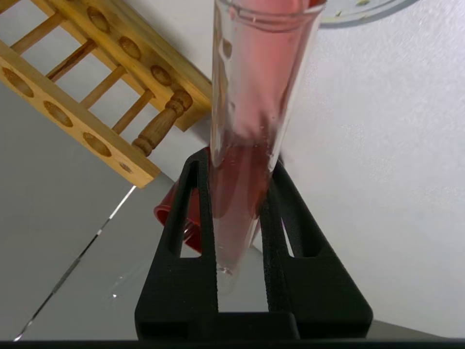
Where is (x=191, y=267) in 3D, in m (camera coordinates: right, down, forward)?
(-0.011, 0.024, 0.079)

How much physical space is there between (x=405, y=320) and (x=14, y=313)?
477mm

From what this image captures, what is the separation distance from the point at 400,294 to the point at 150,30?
37.6 cm

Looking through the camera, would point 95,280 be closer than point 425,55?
No

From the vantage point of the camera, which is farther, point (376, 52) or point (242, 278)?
point (242, 278)

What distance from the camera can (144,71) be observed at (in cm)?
23.7

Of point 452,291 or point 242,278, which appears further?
point 242,278

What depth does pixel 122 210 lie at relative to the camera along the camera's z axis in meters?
0.402

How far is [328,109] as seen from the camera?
201mm

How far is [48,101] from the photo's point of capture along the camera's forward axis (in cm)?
18.8

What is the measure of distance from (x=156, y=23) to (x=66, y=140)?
240 mm

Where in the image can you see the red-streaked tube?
[248,122]

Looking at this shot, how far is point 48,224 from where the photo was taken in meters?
0.357

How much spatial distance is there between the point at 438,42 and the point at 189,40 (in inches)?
5.49

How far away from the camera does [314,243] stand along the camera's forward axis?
0.087 m

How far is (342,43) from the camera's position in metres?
0.163

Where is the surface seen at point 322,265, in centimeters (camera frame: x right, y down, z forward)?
(2.2, 2.3, 8.0)

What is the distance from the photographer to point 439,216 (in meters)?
0.231
